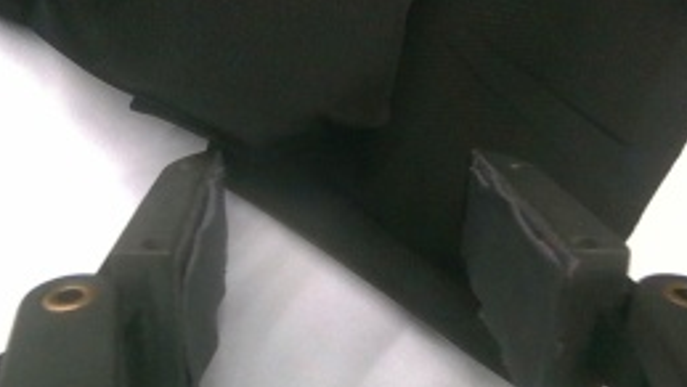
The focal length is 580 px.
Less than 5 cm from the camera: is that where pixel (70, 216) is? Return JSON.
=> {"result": false}
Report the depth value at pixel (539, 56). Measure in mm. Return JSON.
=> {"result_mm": 129}
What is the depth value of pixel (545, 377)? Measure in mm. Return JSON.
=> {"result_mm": 72}
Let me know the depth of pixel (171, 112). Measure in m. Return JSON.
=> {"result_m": 0.11}
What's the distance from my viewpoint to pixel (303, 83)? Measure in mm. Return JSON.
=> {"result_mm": 101}
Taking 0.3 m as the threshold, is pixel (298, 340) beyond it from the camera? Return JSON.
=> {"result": false}
